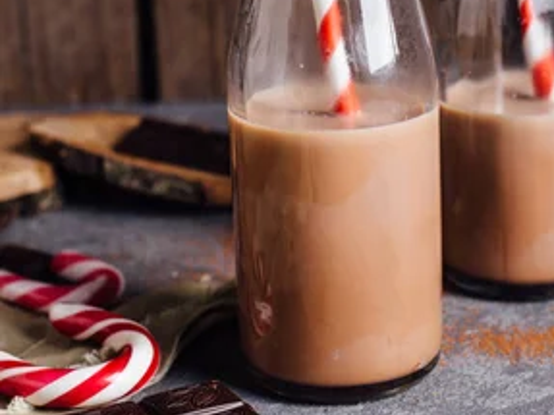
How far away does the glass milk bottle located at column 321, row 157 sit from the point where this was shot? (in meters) 0.714 meters
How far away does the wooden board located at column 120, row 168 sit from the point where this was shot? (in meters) 0.899 meters
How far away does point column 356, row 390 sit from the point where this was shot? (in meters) 0.730 meters
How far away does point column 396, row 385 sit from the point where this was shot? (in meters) 0.736 meters
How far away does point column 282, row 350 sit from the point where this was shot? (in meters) 0.730 meters
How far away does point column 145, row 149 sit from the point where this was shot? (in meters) 0.923 meters
